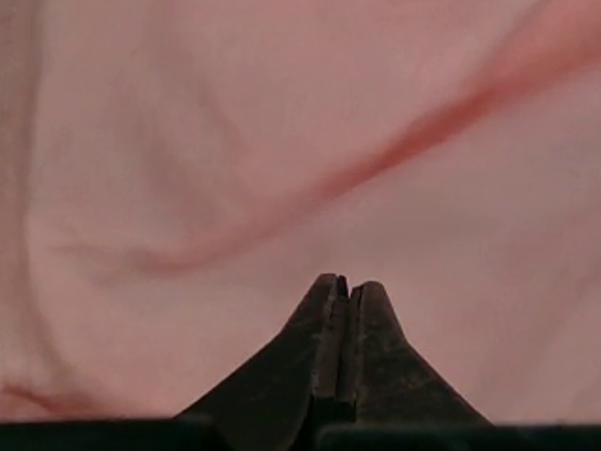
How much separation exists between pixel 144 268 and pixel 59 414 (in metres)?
0.053

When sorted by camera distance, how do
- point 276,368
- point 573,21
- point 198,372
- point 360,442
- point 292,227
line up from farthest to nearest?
point 198,372 → point 292,227 → point 573,21 → point 276,368 → point 360,442

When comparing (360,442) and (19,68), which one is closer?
(360,442)

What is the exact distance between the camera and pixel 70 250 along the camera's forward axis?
213mm

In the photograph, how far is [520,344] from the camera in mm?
191

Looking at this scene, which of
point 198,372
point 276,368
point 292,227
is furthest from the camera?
point 198,372

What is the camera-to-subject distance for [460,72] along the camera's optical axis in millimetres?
173

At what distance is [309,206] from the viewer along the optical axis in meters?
0.192

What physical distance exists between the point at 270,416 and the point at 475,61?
11.8 cm

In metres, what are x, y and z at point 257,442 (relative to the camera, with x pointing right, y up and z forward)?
(-0.004, -0.020, 0.070)

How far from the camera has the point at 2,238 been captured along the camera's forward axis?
0.215 metres

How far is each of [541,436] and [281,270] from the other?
16.6 centimetres

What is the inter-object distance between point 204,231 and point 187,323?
0.028 meters

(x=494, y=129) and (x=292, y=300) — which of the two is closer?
(x=494, y=129)

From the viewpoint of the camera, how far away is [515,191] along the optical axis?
0.179 m

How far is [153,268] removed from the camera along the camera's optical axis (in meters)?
0.208

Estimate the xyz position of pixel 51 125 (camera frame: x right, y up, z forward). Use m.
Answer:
(-0.065, 0.026, 0.202)

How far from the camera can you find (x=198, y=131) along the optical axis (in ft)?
0.635

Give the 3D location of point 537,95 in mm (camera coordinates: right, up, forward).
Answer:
(57, 31, 171)

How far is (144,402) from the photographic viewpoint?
222 mm

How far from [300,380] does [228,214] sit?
0.110m

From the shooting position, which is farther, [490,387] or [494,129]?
[490,387]
